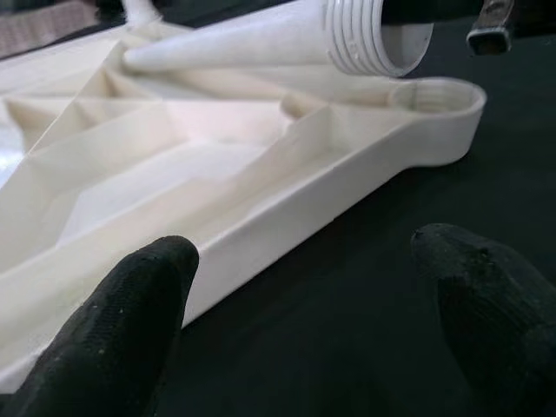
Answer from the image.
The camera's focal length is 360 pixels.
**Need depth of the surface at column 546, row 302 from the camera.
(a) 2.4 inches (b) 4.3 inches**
(a) 2.4 inches

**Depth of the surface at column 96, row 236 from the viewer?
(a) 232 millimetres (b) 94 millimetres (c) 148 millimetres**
(c) 148 millimetres

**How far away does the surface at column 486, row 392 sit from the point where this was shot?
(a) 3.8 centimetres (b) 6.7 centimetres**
(b) 6.7 centimetres

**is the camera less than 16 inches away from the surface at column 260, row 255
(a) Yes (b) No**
(a) Yes

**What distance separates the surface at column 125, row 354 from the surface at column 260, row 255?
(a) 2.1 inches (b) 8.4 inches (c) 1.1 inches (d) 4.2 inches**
(d) 4.2 inches

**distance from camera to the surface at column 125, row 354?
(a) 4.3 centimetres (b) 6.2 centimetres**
(b) 6.2 centimetres

